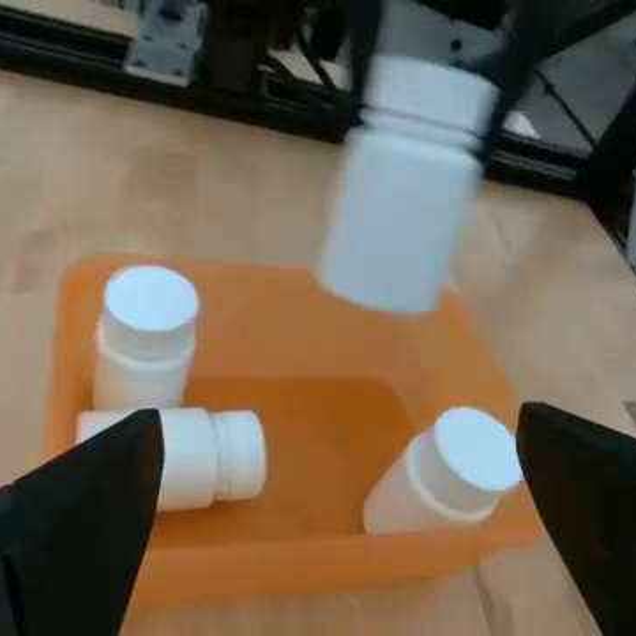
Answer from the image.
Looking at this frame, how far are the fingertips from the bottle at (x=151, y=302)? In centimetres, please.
Distance is 12.3 centimetres.
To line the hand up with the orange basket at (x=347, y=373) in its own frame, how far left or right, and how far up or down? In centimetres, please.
The sideways and vertical offset from the gripper's axis to the orange basket at (x=347, y=373) is 2.4 centimetres right and 7.7 centimetres down.
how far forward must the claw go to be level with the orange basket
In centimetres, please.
Looks like 18.9 centimetres.
